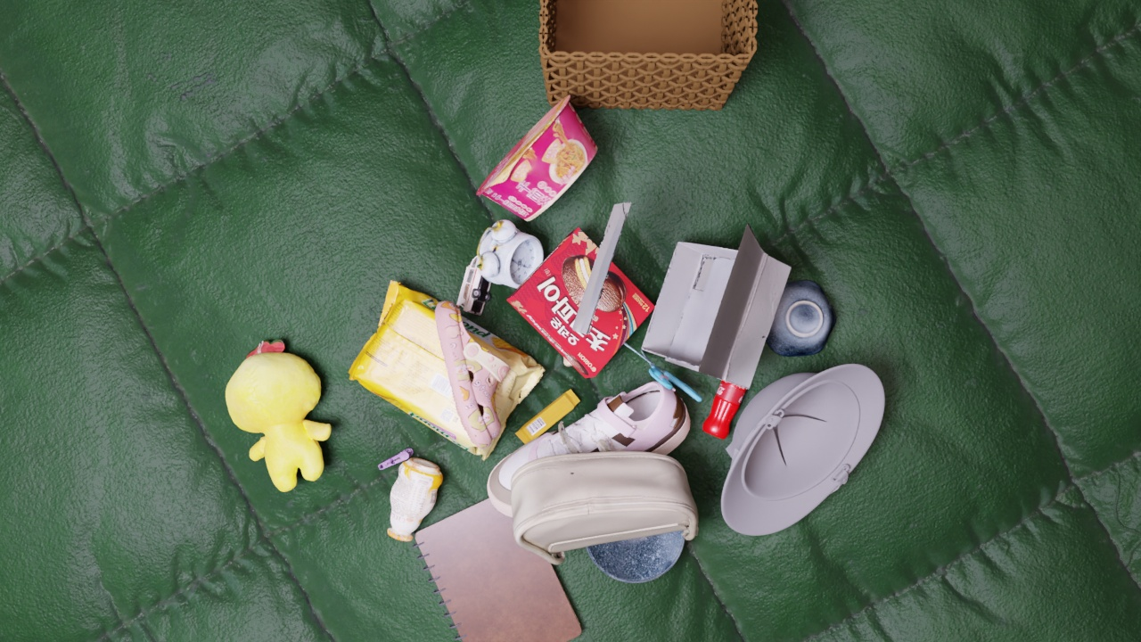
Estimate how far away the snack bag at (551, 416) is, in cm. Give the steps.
Opposite edges: (520, 439), (576, 395)
Physical size parallel to the image plane: about 10.1 cm
Apparent size = sqrt((576 - 520)^2 + (439 - 395)^2) = 71 px
Focal length: about 820 px
Distance from the camera = focal length * physical size / apparent size = 820 * 10.1 / 71 = 116.6 cm
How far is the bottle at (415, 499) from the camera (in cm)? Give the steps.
Opposite edges: (424, 459), (397, 540)
Physical size parallel to the image plane: about 11.8 cm
Apparent size = sqrt((424 - 397)^2 + (540 - 459)^2) = 85 px
Distance from the camera = focal length * physical size / apparent size = 820 * 11.8 / 85 = 113.8 cm
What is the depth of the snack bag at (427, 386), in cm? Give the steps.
Opposite edges: (387, 289), (538, 383)
Physical size parallel to the image plane: about 24.5 cm
Apparent size = sqrt((538 - 387)^2 + (383 - 289)^2) = 178 px
Distance from the camera = focal length * physical size / apparent size = 820 * 24.5 / 178 = 112.9 cm
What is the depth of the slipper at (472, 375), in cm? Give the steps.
Opposite edges: (447, 301), (484, 449)
Physical size parallel to the image plane: about 19.6 cm
Apparent size = sqrt((484 - 447)^2 + (449 - 301)^2) = 153 px
Distance from the camera = focal length * physical size / apparent size = 820 * 19.6 / 153 = 105.0 cm
